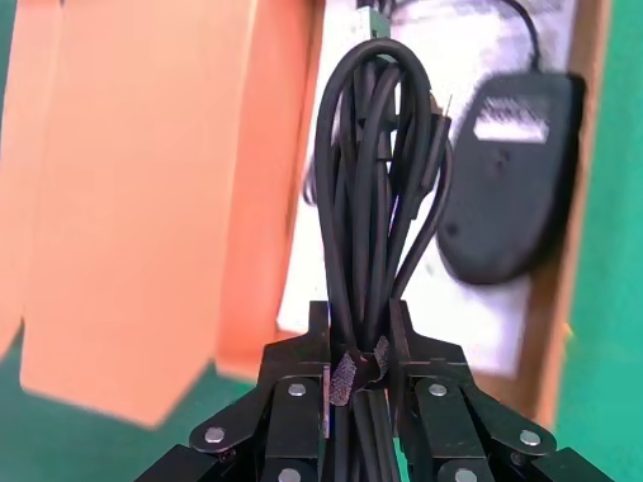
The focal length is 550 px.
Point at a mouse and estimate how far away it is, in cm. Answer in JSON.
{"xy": [505, 176], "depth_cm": 26.6}
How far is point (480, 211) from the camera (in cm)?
27.2
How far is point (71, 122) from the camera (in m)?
0.376
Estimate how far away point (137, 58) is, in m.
0.344
